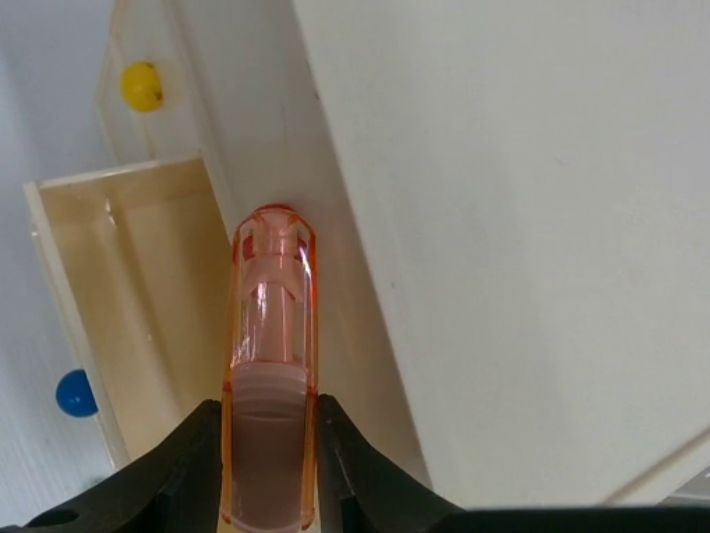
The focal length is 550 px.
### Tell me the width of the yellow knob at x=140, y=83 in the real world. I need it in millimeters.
17 millimeters

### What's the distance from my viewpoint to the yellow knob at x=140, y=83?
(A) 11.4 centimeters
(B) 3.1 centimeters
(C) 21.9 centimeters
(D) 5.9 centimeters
(C) 21.9 centimeters

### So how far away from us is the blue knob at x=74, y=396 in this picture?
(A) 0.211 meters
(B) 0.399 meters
(A) 0.211 meters

